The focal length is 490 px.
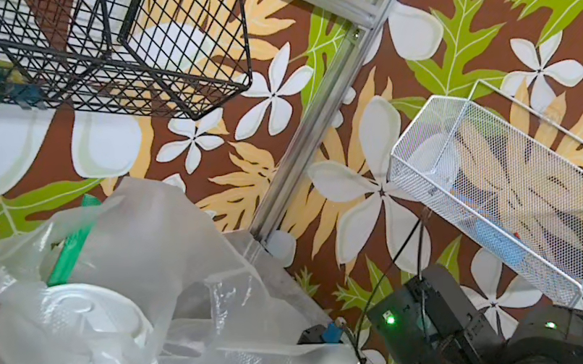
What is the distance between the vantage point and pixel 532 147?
0.59 metres

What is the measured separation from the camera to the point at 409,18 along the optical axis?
712 millimetres

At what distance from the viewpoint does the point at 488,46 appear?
2.072 feet

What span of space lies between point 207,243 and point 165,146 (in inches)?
14.19

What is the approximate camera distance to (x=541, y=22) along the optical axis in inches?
23.04

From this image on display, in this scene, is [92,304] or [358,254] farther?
[358,254]

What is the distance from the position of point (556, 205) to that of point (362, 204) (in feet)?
0.99

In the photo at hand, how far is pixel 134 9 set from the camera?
18.52 inches

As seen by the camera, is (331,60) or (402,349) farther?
(331,60)

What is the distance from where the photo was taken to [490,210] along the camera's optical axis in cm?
63.5

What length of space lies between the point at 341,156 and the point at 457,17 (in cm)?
27.0

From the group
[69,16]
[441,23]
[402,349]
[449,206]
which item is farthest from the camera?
[441,23]

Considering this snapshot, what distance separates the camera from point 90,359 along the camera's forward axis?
0.764 ft

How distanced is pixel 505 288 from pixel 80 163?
1.771ft

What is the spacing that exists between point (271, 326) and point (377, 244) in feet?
1.64

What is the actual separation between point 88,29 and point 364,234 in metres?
0.47

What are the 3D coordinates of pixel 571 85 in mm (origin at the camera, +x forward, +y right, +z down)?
(561, 354, -116)

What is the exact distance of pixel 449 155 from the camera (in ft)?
2.19

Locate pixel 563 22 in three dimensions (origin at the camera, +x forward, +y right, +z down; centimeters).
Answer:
(56.7, 34.4, -18.9)

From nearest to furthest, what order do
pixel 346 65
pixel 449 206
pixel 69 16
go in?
pixel 69 16, pixel 449 206, pixel 346 65

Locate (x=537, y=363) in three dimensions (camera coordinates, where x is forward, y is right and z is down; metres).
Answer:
(0.274, 0.153, 0.106)

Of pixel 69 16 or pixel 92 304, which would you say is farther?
pixel 69 16

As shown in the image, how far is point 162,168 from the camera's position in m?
0.66
